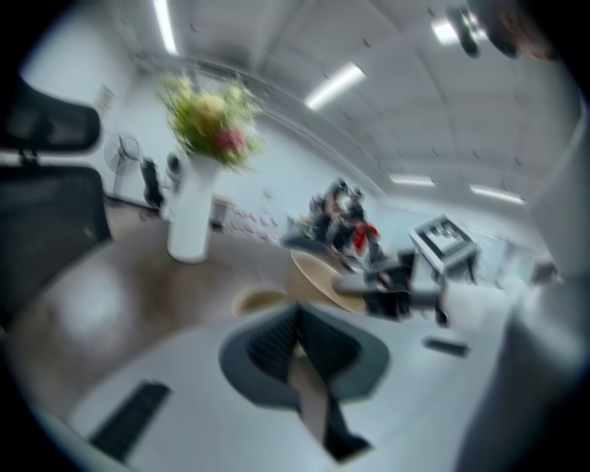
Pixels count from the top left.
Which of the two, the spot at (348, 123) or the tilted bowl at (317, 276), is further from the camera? spot at (348, 123)
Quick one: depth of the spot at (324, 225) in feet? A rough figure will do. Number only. 6
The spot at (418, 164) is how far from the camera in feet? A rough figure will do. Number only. 9
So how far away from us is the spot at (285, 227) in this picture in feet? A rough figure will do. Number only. 12
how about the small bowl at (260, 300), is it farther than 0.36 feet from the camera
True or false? True.
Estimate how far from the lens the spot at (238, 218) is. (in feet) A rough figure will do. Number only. 9
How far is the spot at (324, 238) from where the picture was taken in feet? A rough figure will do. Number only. 6
